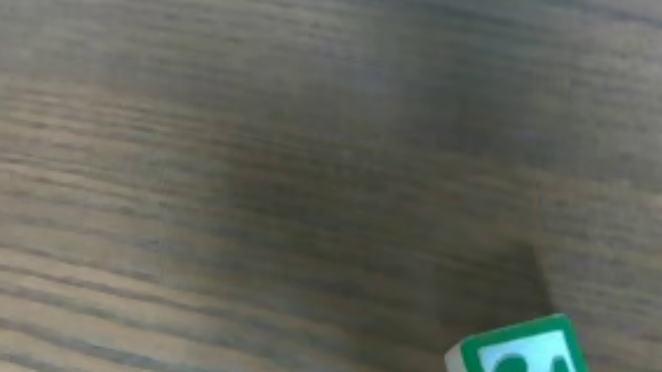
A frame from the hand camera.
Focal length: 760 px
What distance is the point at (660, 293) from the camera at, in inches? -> 9.3
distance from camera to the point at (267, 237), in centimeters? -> 24.3
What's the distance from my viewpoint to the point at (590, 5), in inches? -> 10.5
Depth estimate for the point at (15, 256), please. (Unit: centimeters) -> 24.2
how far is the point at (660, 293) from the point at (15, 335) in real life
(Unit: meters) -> 0.201
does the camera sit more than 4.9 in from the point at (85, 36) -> yes
